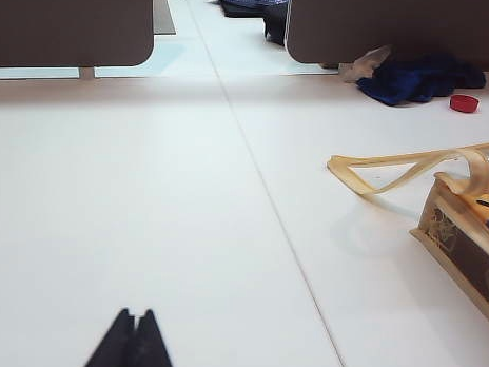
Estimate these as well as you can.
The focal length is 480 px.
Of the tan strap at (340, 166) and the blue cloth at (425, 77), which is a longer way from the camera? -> The blue cloth is the more distant one.
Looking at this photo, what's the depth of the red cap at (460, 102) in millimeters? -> It's 639 millimeters away.
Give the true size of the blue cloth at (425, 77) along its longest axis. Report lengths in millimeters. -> It's 194 millimeters long.
